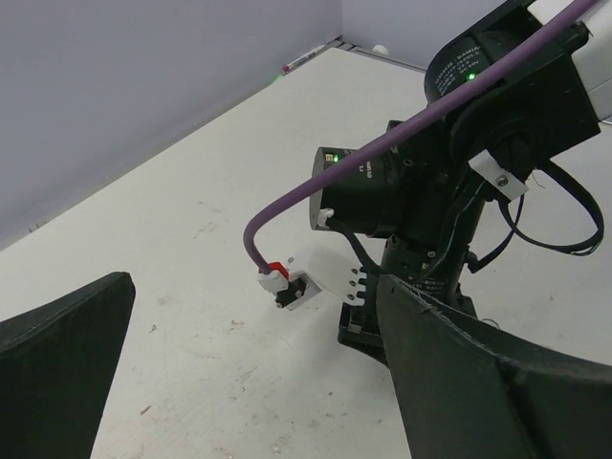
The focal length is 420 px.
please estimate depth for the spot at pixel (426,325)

Roughly 4.1 inches.

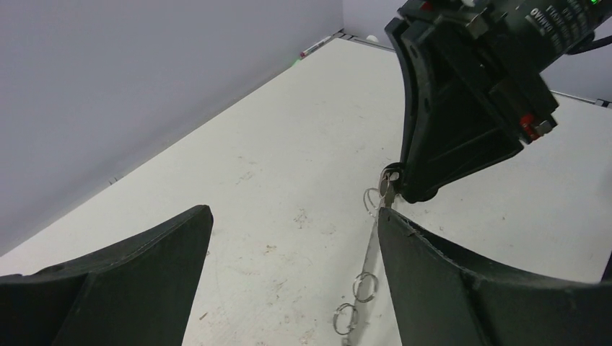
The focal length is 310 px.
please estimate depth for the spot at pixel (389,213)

Roughly 5.3 inches.

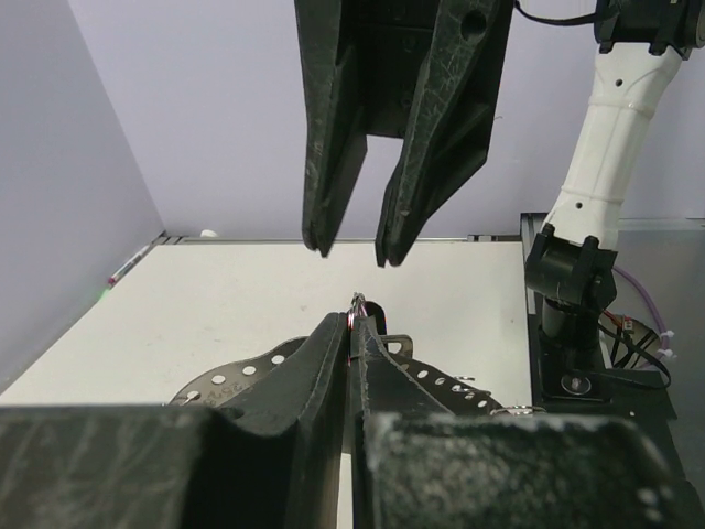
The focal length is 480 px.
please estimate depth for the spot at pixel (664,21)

Roughly 16.0 inches.

